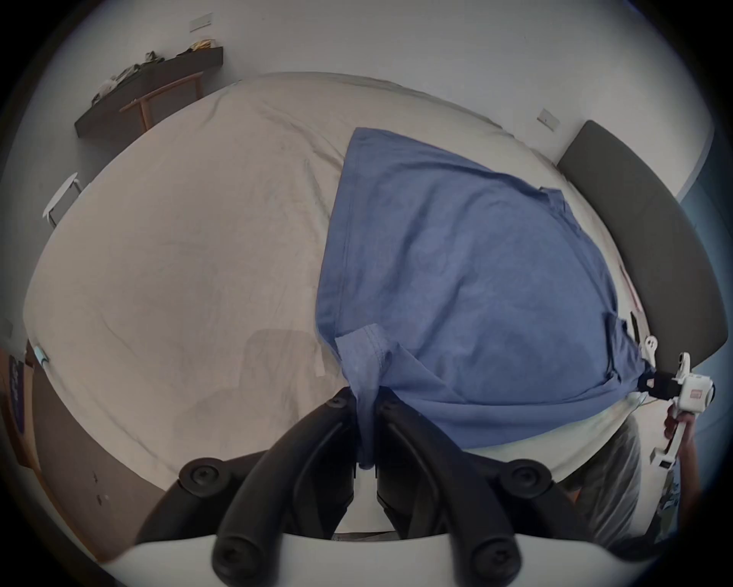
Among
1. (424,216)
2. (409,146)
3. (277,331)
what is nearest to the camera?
(277,331)

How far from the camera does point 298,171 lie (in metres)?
0.247

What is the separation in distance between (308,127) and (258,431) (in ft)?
1.500

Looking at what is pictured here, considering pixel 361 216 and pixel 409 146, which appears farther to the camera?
pixel 409 146

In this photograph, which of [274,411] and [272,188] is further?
[272,188]

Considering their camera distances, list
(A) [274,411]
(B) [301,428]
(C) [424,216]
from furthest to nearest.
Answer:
(C) [424,216] > (A) [274,411] > (B) [301,428]

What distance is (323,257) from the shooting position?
0.190m

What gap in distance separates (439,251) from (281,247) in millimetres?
158

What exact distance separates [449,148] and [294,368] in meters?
0.528

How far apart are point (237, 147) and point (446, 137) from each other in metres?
0.487

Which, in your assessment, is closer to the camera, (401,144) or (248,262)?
(248,262)

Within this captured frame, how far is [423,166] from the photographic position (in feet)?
0.954

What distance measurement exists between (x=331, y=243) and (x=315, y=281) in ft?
0.139

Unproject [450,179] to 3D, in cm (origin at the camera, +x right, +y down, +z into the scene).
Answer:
(12.7, -17.5, 28.7)

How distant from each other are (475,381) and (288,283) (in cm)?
17.9

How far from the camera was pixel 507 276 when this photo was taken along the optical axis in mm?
225

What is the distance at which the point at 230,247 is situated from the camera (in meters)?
0.177

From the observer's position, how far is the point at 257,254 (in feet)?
0.591

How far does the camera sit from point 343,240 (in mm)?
202

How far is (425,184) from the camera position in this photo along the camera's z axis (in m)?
0.263

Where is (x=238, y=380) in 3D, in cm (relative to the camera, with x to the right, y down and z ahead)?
(-9.3, 6.2, 13.3)

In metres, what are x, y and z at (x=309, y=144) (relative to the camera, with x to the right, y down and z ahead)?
(-0.091, -0.240, 0.287)

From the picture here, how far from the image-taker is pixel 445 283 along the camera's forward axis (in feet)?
0.643
